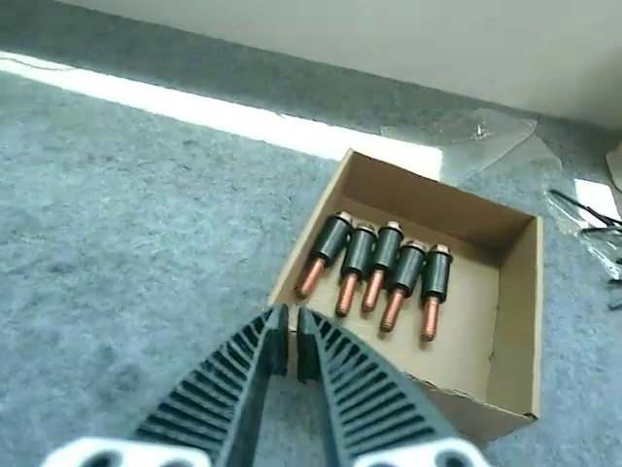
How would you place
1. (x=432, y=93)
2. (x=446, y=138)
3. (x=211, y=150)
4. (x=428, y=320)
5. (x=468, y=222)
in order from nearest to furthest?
(x=428, y=320)
(x=468, y=222)
(x=211, y=150)
(x=446, y=138)
(x=432, y=93)

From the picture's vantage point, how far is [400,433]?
81 millimetres

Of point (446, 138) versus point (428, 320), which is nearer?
point (428, 320)

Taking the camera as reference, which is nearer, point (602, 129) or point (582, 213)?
point (582, 213)

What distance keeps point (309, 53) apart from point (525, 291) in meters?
0.348

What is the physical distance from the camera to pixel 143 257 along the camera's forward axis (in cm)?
30.0

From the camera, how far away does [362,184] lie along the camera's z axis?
0.348 metres

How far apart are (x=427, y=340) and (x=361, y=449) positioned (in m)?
0.223

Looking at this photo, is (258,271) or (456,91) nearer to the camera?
(258,271)

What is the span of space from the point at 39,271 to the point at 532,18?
48.6cm

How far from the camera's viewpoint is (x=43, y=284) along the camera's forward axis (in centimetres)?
27.7

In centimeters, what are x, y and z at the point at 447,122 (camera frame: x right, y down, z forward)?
(13.0, -11.6, 45.5)

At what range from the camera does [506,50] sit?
468 millimetres

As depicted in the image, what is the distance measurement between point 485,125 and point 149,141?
32.9 centimetres

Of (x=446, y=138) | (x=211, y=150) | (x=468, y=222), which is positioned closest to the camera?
(x=468, y=222)

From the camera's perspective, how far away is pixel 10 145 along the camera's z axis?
340 mm

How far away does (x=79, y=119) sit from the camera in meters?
0.370

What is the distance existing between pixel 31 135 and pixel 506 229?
0.380 m

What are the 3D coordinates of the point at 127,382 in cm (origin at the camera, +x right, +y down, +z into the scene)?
(-11.0, 8.4, 25.0)

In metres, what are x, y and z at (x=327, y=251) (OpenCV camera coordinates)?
(0.003, 0.012, 0.307)

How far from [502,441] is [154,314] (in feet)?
0.746

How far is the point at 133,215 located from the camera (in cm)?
32.0

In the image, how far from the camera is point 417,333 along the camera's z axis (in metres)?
0.298
